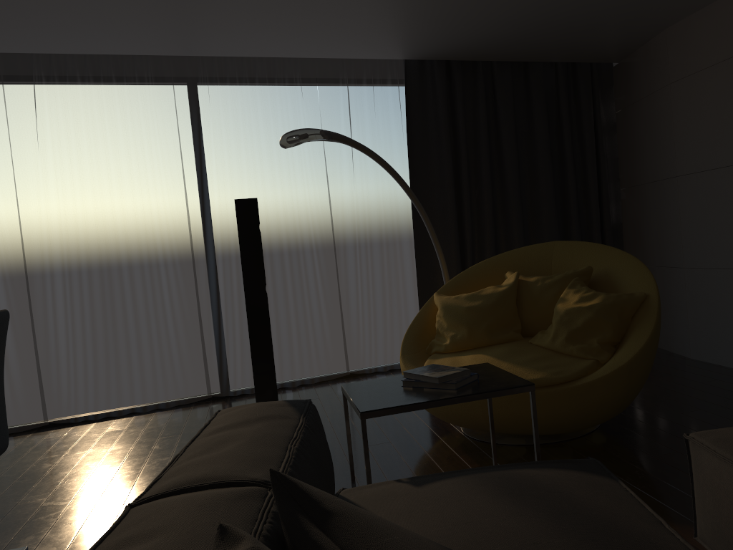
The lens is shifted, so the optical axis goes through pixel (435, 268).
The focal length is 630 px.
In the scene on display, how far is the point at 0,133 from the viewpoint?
4332 millimetres

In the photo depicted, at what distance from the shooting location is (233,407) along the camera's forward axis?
68.7 inches

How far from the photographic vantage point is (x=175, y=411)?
4.65 m

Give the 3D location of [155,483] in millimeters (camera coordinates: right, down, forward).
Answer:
(-543, 416, 1220)

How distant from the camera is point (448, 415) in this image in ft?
10.8

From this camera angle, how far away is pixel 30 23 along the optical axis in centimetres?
355

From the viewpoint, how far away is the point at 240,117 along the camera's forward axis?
4.93 metres

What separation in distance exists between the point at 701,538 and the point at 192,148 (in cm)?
426

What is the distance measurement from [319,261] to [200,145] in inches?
50.3

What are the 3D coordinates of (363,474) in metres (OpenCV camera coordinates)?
(-0.35, 0.98, 3.00)

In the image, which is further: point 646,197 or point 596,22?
point 646,197

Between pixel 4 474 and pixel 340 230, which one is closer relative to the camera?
pixel 4 474

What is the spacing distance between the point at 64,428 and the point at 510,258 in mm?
3340

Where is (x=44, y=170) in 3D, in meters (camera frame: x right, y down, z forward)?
(-2.73, -0.68, 4.39)

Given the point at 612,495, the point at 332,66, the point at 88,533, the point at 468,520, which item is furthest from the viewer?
the point at 332,66

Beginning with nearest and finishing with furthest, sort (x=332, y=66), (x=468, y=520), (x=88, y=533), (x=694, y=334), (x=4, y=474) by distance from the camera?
(x=468, y=520) → (x=88, y=533) → (x=4, y=474) → (x=694, y=334) → (x=332, y=66)

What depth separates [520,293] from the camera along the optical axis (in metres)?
3.72

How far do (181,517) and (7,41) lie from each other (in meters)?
3.93

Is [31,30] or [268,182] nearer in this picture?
[31,30]

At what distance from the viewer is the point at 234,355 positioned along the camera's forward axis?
16.1 ft

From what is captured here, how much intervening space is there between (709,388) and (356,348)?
2716mm

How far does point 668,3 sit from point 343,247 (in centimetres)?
301

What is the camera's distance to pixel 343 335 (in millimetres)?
5235
